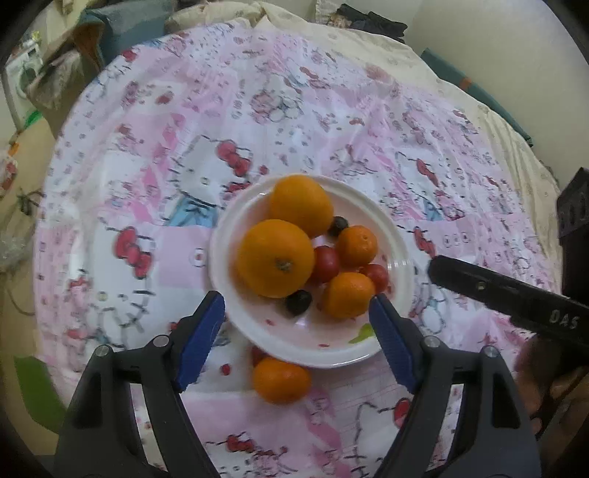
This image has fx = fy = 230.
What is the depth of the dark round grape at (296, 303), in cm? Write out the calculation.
Physical size ≈ 2.4 cm
Edges: (287, 309), (311, 295)
Size in pixels = √((311 − 287)² + (309 − 295)²) = 28 px
Depth = focal length × physical size ÷ size in pixels = 230 × 2.4 ÷ 28 = 19.7 cm
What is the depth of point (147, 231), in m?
0.17
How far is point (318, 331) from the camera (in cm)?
18.6
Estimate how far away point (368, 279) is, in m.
0.18
